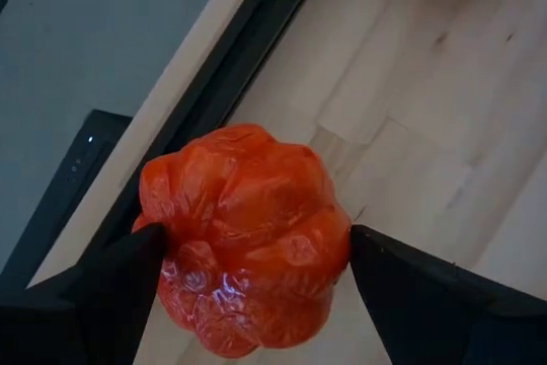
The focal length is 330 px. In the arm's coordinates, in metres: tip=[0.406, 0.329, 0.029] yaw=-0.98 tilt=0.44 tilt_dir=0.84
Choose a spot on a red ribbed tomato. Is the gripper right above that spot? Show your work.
Red ribbed tomato: at (236, 193)
Spot straight below the gripper: (261, 242)
Gap right in the image ≈ -0.007 m
Gap up in the image ≈ 0.015 m
Image right, in the arm's axes = (cos(yaw), sin(yaw)) = (cos(-0.98), sin(-0.98)) = (0.557, -0.830)
Image up, in the arm's axes = (-sin(yaw), cos(yaw)) = (0.830, 0.557)
Move = gap right * image right + gap up * image up = -0.007 * (0.557, -0.830) + 0.015 * (0.830, 0.557) = (0.009, 0.014) m
Target = tip + move = (0.406, 0.329) + (0.009, 0.014) = (0.415, 0.343) m
Distance to move = sqrt(0.009^2 + 0.014^2) = 0.017 m
Lined up (within 0.02 m)? 0.017 < 0.02, so yes
